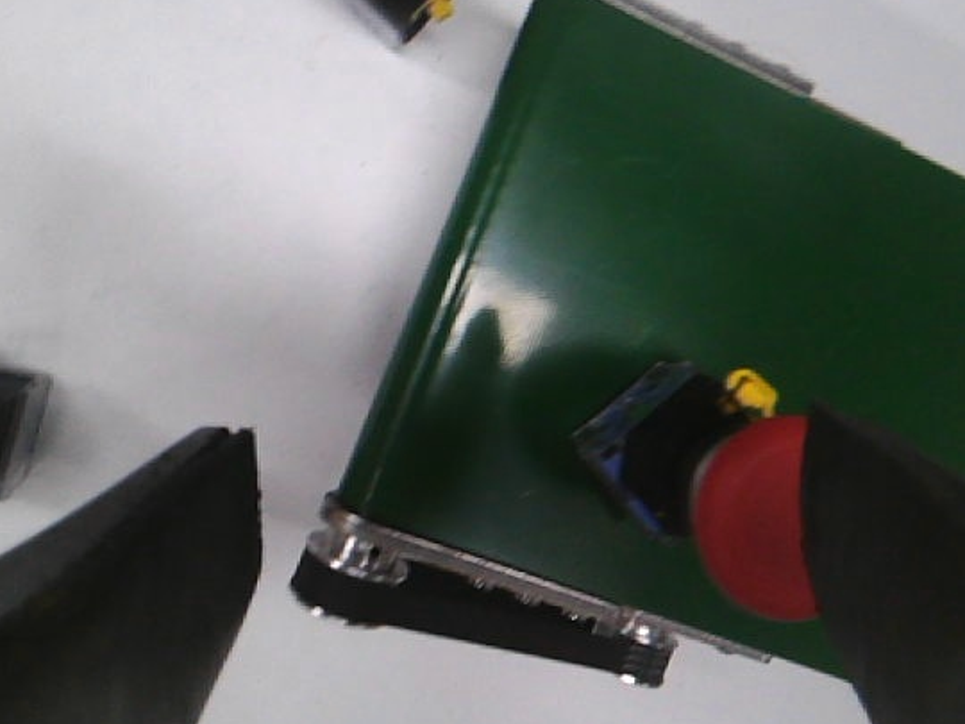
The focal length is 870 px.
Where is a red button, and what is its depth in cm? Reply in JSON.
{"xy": [744, 488], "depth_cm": 15.9}
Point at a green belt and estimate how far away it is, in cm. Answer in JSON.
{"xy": [744, 231], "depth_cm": 24.0}
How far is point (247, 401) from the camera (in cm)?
27.9
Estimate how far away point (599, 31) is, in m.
0.229
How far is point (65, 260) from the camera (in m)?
0.267
